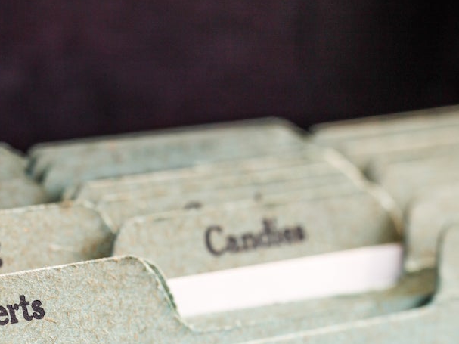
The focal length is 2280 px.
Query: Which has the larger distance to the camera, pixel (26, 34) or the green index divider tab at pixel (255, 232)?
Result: pixel (26, 34)
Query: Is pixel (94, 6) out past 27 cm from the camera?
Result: yes
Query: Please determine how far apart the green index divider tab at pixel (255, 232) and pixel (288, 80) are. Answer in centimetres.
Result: 12.6
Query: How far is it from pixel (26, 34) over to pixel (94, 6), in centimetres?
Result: 1.3
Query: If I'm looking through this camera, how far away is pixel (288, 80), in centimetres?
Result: 41.8
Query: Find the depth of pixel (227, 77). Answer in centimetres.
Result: 41.2
